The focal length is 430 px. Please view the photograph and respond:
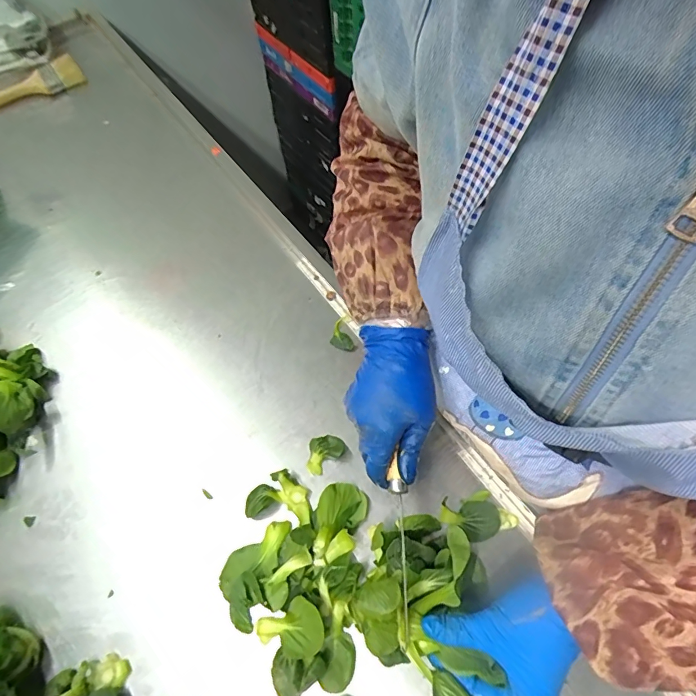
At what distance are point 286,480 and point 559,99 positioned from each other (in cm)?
37.1

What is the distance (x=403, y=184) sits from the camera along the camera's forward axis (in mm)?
388

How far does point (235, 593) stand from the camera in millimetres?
388

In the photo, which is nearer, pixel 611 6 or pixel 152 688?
pixel 611 6

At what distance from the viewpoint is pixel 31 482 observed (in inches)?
18.18

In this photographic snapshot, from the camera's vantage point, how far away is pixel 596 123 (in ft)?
0.565

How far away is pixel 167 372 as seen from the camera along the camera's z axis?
0.526m

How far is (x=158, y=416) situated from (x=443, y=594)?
0.345m

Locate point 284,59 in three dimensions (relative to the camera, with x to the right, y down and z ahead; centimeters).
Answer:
(-17.7, -80.2, 120.6)

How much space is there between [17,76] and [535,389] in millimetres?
1083

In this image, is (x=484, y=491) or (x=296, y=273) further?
(x=296, y=273)

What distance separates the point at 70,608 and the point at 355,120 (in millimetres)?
507

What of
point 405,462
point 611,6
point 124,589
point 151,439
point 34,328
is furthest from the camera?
point 34,328

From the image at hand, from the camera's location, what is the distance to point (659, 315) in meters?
0.172

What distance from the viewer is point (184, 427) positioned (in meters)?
0.482

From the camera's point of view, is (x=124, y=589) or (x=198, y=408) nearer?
(x=124, y=589)

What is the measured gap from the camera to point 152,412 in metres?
0.496

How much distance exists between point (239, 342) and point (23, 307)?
30.0 centimetres

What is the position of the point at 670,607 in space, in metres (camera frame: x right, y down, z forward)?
(0.200, 0.160, 0.268)

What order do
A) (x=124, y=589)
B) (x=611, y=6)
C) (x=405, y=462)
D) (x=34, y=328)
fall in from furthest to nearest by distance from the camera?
(x=34, y=328), (x=124, y=589), (x=405, y=462), (x=611, y=6)

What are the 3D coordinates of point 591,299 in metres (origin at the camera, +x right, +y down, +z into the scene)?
(0.108, -0.022, 0.192)

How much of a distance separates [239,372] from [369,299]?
21.8 cm

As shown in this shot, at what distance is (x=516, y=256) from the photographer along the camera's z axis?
0.665 feet
